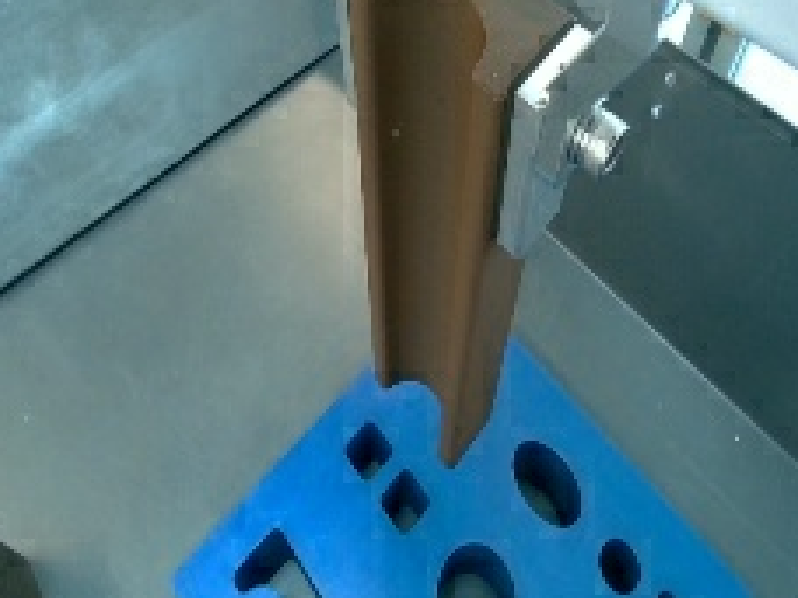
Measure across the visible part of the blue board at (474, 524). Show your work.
True span ≈ 26.6 cm
Edges: (218, 524), (687, 524)
Span in the image = 687 - 218 = 469 px
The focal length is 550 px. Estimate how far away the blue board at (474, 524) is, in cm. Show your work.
Distance from the camera = focal length * true span / span in the image = 550 * 26.6 / 469 = 31.2 cm
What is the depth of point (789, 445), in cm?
37.7
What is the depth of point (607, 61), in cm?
10.6
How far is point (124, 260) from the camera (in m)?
0.451
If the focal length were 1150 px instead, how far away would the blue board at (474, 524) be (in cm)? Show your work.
Distance from the camera = focal length * true span / span in the image = 1150 * 26.6 / 469 = 65.2 cm
